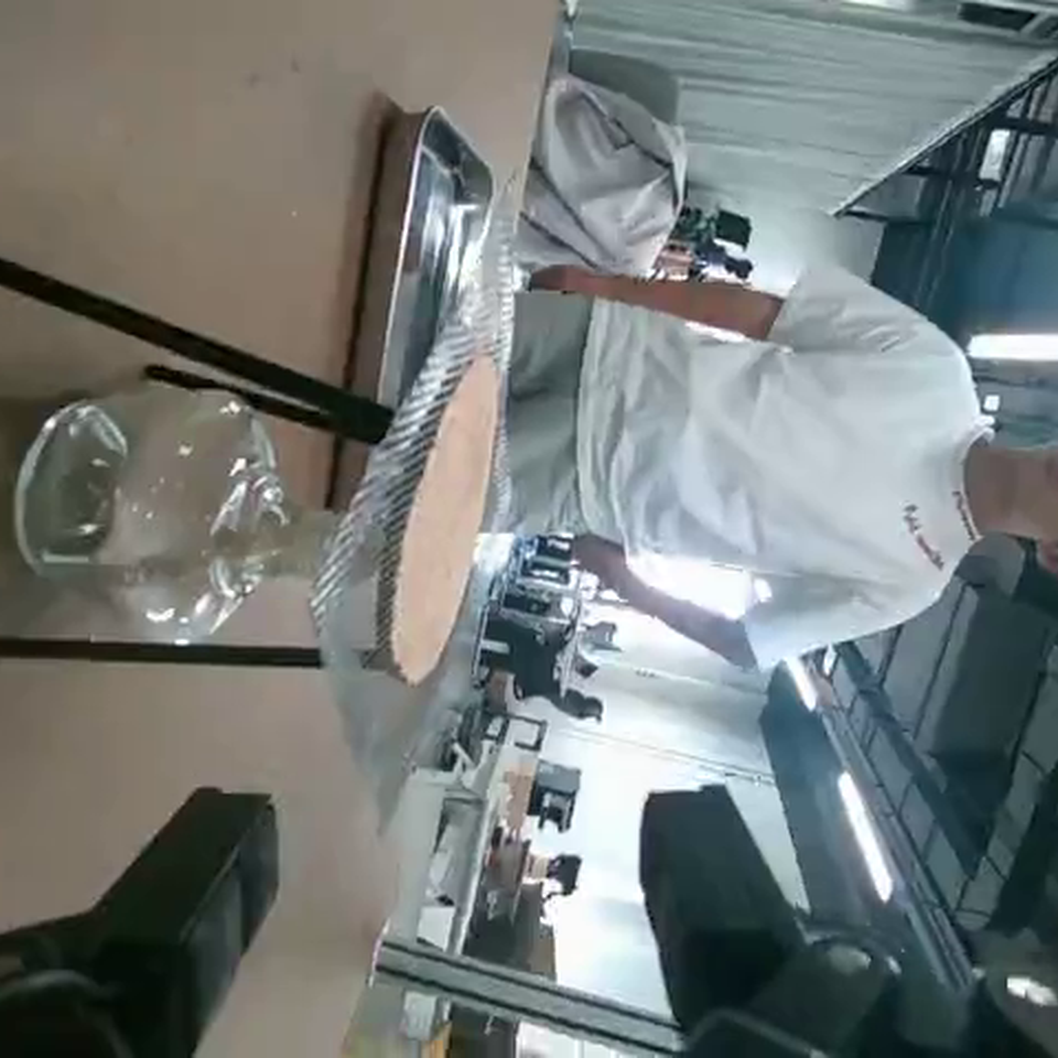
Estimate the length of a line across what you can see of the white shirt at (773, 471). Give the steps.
True size ≈ 54.1 cm
Edges: (583, 499), (975, 442)
Apparent size = √((975 - 583)² + (499 - 442)²) = 396 px
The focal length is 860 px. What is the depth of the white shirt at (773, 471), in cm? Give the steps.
Distance from the camera = focal length · true size / apparent size = 860 · 54.1 / 396 = 117.5 cm
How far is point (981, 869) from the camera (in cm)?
467.7
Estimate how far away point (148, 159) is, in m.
0.264
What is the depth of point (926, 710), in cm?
537.7
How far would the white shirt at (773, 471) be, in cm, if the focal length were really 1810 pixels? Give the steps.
Distance from the camera = focal length · true size / apparent size = 1810 · 54.1 / 396 = 247.3 cm
